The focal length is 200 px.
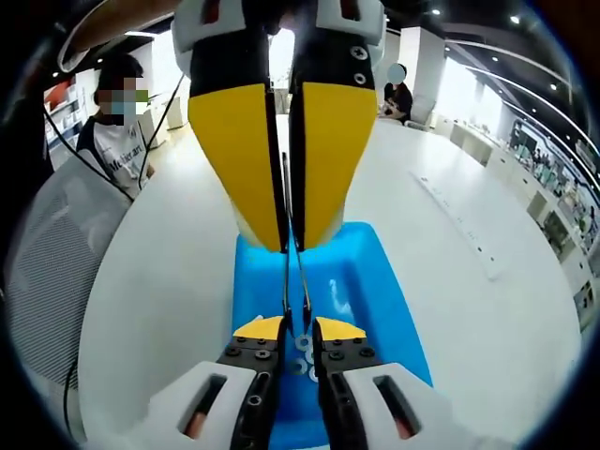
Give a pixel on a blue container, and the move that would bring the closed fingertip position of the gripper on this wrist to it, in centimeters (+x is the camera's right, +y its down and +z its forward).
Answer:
(375, 281), offset (6.1, -1.6, 3.7)

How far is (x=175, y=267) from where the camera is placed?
192 millimetres

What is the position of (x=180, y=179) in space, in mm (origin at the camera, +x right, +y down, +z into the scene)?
(-234, -96, 323)

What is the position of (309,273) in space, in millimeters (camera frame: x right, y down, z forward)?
(8, 44, 197)

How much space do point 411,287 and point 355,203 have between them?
0.148m

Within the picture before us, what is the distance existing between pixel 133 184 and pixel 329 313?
0.870 meters

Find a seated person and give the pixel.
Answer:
(117, 141)

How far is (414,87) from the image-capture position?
259.9 centimetres

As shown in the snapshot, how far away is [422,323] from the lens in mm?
159

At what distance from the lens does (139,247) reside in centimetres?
20.5

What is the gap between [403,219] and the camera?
0.883 feet

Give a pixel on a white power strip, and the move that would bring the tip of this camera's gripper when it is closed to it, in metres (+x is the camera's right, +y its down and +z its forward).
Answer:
[459, 220], offset (0.286, -0.078, 0.154)

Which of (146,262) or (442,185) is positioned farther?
(442,185)

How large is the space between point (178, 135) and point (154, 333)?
12.376 ft

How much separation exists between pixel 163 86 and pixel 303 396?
4534 mm

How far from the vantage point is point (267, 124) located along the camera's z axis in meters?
0.043

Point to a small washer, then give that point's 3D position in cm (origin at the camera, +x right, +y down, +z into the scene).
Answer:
(302, 343), at (0.0, 9.6, 14.7)

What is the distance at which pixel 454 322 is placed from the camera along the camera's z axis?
154mm

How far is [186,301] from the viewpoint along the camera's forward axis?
165mm

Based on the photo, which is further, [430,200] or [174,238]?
[430,200]
